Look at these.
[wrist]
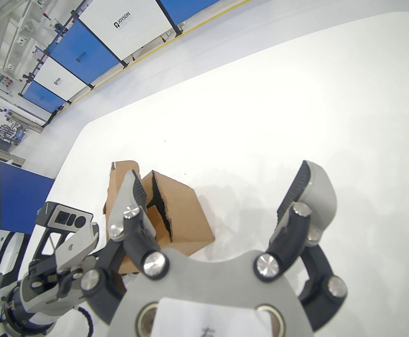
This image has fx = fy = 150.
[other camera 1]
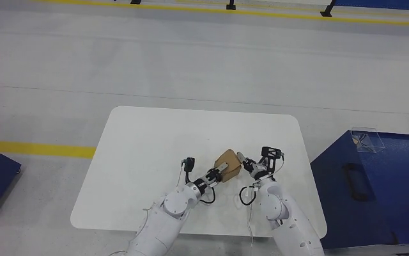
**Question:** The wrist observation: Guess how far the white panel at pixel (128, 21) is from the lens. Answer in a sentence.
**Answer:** In camera coordinates, the white panel at pixel (128, 21) has a depth of 2583 millimetres.

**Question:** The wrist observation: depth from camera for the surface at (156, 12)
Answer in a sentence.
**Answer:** The distance between the lens and the surface at (156, 12) is 2436 millimetres.

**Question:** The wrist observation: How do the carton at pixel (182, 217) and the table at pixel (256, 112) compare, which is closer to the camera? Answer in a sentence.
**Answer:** Of the carton at pixel (182, 217) and the table at pixel (256, 112), the shallower in depth is the carton.

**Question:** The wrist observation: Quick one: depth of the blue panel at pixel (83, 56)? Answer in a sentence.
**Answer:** The blue panel at pixel (83, 56) sits 3184 millimetres from the camera.

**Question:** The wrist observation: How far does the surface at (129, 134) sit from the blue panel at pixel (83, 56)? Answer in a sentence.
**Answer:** The segment joining the blue panel at pixel (83, 56) and the surface at (129, 134) has a length of 4498 millimetres.

